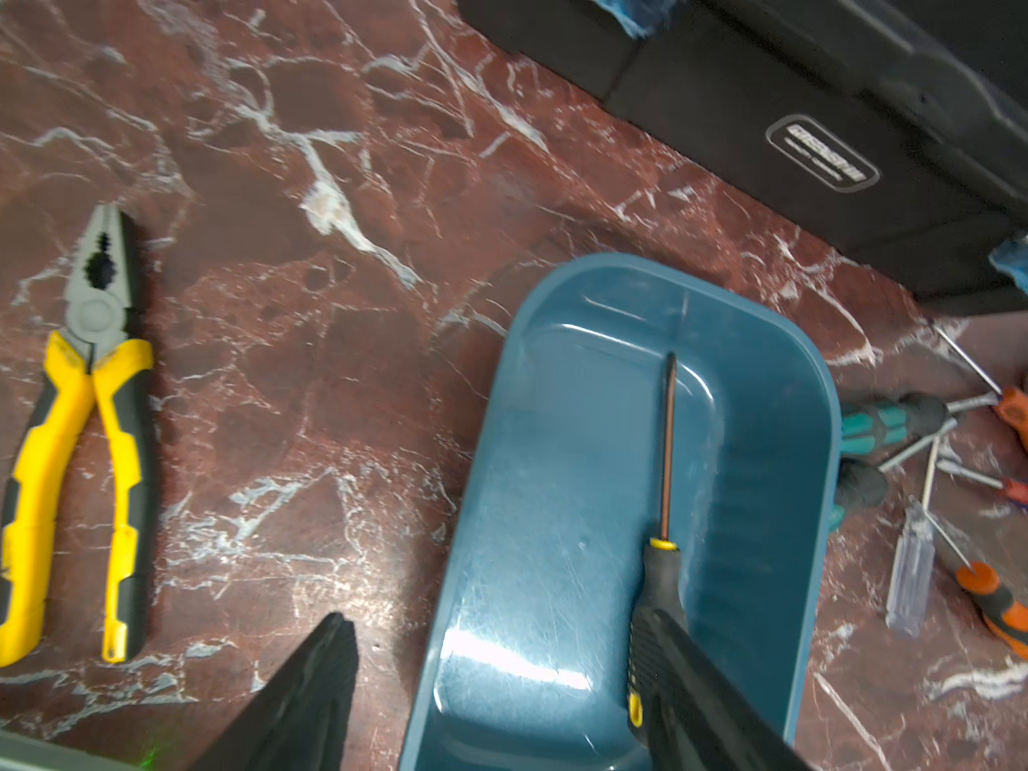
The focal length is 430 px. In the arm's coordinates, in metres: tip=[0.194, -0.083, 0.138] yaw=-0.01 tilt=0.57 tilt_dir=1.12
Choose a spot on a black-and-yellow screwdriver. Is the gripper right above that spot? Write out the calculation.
Black-and-yellow screwdriver: pixel (660, 584)
Where the gripper would land: (447, 541)
Gap right in the picture ~ 0.118 m
Gap up in the picture ~ -0.042 m
Picture right, in the arm's axes = (cos(yaw), sin(yaw)) = (cos(-0.01), sin(-0.01)) = (1.000, -0.010)
Picture up, in the arm's axes = (-sin(yaw), cos(yaw)) = (0.010, 1.000)
Move = gap right * picture right + gap up * picture up = 0.118 * (1.000, -0.010) + (-0.042) * (0.010, 1.000) = (0.118, -0.043) m
Goal = tip + move = (0.194, -0.083) + (0.118, -0.043) = (0.312, -0.126) m
Distance to move = sqrt(0.118**2 + (-0.043)**2) = 0.126 m
Lined up (within 0.02 m)? 0.126 >= 0.02, so no
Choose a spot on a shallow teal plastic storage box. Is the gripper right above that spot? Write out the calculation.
Shallow teal plastic storage box: pixel (518, 705)
Where the gripper would land: (447, 541)
Gap right in the picture ~ 0.047 m
Gap up in the picture ~ -0.098 m
Picture right, in the arm's axes = (cos(yaw), sin(yaw)) = (cos(-0.01), sin(-0.01)) = (1.000, -0.010)
Picture up, in the arm's axes = (-sin(yaw), cos(yaw)) = (0.010, 1.000)
Move = gap right * picture right + gap up * picture up = 0.047 * (1.000, -0.010) + (-0.098) * (0.010, 1.000) = (0.046, -0.098) m
Goal = tip + move = (0.194, -0.083) + (0.046, -0.098) = (0.240, -0.181) m
Distance to move = sqrt(0.046**2 + (-0.098)**2) = 0.108 m
Lined up (within 0.02 m)? 0.108 >= 0.02, so no
